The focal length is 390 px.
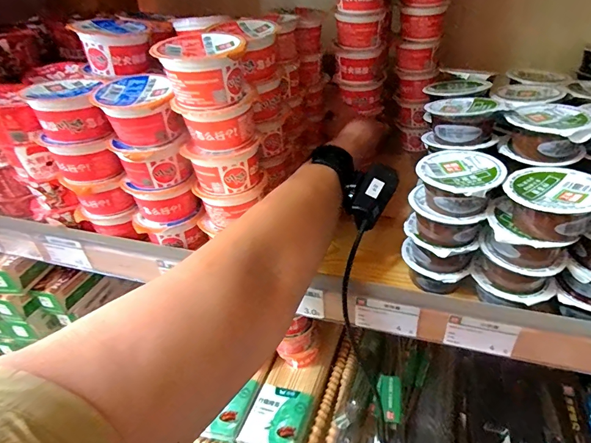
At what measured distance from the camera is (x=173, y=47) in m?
0.333

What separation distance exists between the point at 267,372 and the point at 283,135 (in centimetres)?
39.8

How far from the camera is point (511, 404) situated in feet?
1.913

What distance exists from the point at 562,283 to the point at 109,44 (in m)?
0.484

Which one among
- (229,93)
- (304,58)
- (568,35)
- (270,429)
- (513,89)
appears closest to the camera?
(229,93)

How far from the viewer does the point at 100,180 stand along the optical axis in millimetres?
412

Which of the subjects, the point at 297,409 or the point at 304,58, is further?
the point at 297,409

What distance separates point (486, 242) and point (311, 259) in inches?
6.01

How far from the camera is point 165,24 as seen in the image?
44.5 centimetres

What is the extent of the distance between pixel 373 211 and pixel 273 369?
0.382 metres

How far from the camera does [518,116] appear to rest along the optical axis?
32.2 cm

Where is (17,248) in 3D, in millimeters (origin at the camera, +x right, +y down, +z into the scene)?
(-347, 34, 526)

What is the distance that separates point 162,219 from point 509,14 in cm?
68.3

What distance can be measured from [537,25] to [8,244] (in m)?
0.878

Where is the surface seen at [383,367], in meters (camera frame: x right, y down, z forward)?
(0.150, 0.248, 0.645)

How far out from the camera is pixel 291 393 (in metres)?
0.603

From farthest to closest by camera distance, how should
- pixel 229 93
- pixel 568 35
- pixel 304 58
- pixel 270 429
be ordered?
pixel 568 35 → pixel 270 429 → pixel 304 58 → pixel 229 93

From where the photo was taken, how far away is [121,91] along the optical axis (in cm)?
37.5

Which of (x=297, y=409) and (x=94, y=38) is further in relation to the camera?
(x=297, y=409)

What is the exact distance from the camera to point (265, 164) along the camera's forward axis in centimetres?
44.1

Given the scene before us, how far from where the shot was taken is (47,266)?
1.869 ft

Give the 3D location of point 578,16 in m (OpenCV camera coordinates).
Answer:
(0.470, -0.340, 0.601)

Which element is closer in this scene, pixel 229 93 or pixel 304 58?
pixel 229 93
